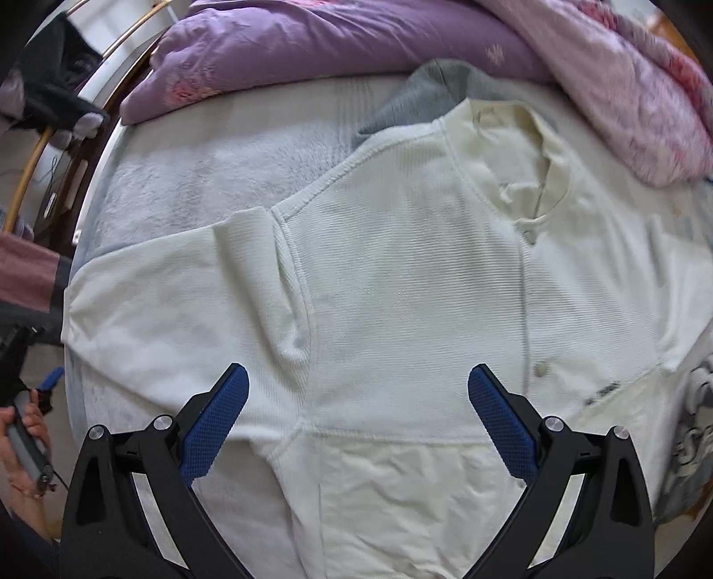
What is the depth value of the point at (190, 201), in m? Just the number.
0.315

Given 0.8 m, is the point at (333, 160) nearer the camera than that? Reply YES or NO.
YES

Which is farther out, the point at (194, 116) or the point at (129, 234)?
point at (194, 116)

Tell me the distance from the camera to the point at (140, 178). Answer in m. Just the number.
0.317

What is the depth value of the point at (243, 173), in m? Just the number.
0.326

